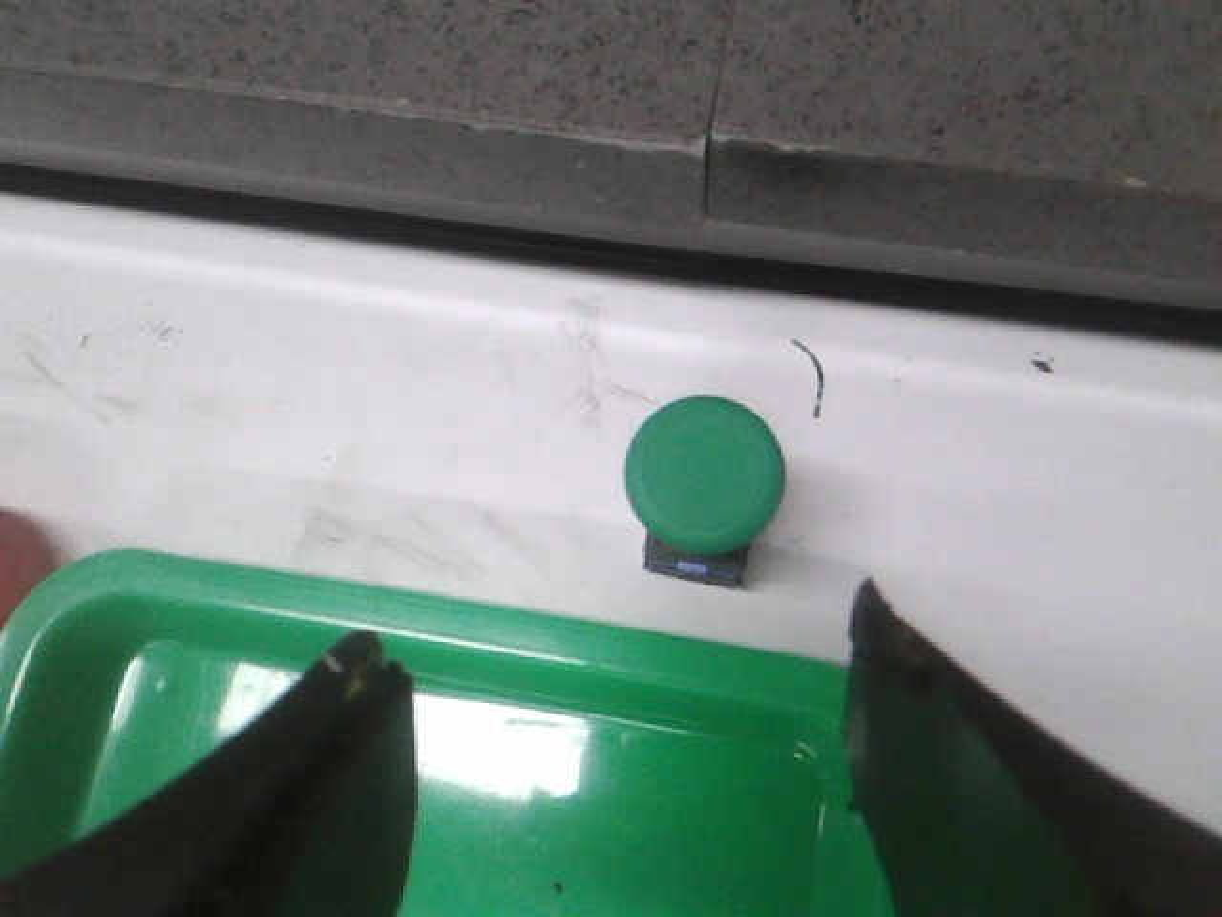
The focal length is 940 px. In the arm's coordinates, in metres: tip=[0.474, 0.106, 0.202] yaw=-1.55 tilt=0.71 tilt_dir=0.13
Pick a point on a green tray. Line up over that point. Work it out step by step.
Green tray: pixel (617, 772)
Where the gripper would land: (683, 740)
Gap right in the image ≈ -0.019 m
Gap up in the image ≈ -0.009 m
Image right, in the arm's axes = (cos(yaw), sin(yaw)) = (cos(-1.55), sin(-1.55)) = (0.021, -1.000)
Image up, in the arm's axes = (-sin(yaw), cos(yaw)) = (1.000, 0.021)
Move = gap right × image right + gap up × image up = -0.019 × (0.021, -1.000) + (-0.009) × (1.000, 0.021) = (-0.009, 0.019) m
Goal = tip + move = (0.474, 0.106) + (-0.009, 0.019) = (0.465, 0.125) m
Length of the move = √((-0.009)² + 0.019²) = 0.021 m
Lined up already (within 0.02 m)? 0.021 ≥ 0.02, so no
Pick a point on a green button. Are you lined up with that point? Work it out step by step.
Green button: pixel (707, 467)
Where the gripper would land: (683, 740)
Gap right in the image ≈ 0.011 m
Gap up in the image ≈ 0.059 m
Image right, in the arm's axes = (cos(yaw), sin(yaw)) = (cos(-1.55), sin(-1.55)) = (0.021, -1.000)
Image up, in the arm's axes = (-sin(yaw), cos(yaw)) = (1.000, 0.021)
Move = gap right × image right + gap up × image up = 0.011 × (0.021, -1.000) + 0.059 × (1.000, 0.021) = (0.059, -0.010) m
Goal = tip + move = (0.474, 0.106) + (0.059, -0.010) = (0.533, 0.096) m
Length of the move = √(0.059² + (-0.010)²) = 0.060 m
Lined up (within 0.02 m)? 0.060 ≥ 0.02, so no
